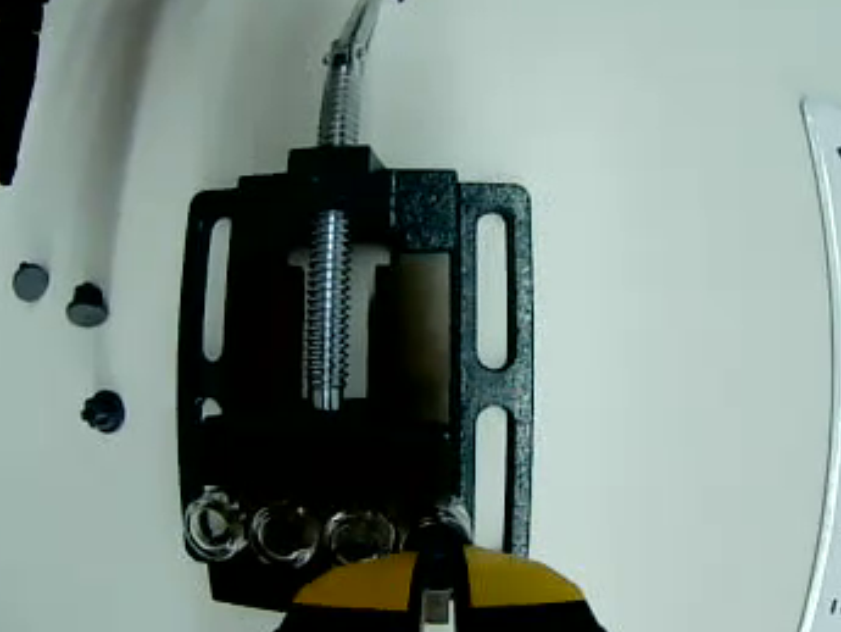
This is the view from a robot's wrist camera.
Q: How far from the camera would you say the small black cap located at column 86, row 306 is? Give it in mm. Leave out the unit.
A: 183
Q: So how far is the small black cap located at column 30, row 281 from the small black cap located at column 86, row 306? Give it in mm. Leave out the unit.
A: 46
